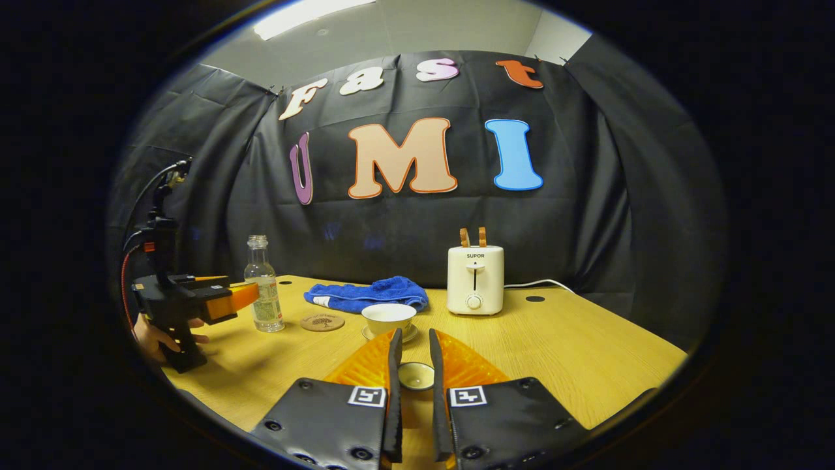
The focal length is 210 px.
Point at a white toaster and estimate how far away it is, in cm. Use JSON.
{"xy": [473, 262], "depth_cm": 42.1}
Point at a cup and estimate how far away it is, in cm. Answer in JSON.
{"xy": [401, 312], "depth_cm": 34.0}
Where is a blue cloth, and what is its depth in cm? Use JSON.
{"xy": [346, 297], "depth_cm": 49.3}
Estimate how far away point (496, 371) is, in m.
0.081
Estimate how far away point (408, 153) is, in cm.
65.1
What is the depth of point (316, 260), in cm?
79.3
